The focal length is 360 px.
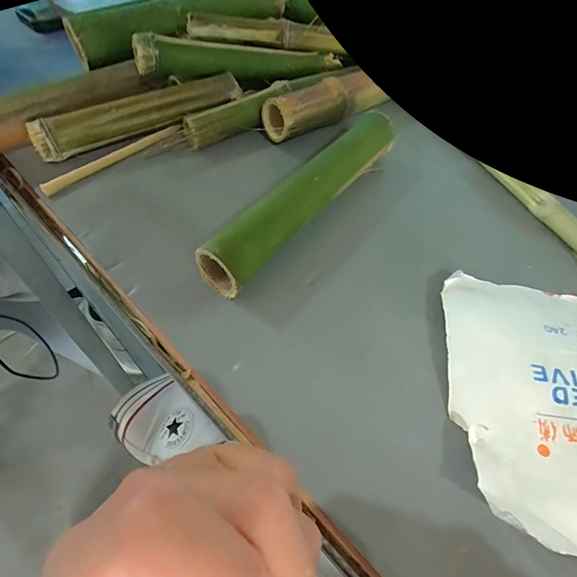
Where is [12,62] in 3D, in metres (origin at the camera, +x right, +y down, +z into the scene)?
(-0.277, -0.227, 0.362)

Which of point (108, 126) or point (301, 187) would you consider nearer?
point (301, 187)

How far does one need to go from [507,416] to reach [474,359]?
2.8cm

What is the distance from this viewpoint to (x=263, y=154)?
0.296 m

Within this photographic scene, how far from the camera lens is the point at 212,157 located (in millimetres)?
285

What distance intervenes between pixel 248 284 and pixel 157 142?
164 mm

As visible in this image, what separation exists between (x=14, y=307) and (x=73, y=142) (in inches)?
22.28

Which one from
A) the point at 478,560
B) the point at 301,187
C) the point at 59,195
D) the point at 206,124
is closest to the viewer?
the point at 478,560

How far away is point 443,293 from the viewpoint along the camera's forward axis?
20.3cm

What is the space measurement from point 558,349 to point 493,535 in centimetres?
9.6

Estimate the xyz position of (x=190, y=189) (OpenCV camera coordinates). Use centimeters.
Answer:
(-7.1, -7.2, 26.4)

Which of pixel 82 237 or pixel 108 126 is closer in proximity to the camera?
pixel 82 237

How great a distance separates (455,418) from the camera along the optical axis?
17.0 centimetres

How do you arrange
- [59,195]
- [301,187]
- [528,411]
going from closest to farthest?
1. [528,411]
2. [301,187]
3. [59,195]

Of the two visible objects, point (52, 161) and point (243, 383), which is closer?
point (243, 383)

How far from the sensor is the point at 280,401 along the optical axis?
17.1 cm

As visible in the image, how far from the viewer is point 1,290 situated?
2.036 ft

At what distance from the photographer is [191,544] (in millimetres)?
71

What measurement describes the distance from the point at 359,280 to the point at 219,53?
8.84 inches

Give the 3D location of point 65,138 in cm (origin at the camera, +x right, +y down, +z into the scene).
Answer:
(-15.9, -10.7, 25.8)

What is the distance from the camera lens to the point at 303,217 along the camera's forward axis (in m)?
0.218

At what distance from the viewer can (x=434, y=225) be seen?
0.247 meters

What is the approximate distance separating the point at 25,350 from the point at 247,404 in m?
1.196
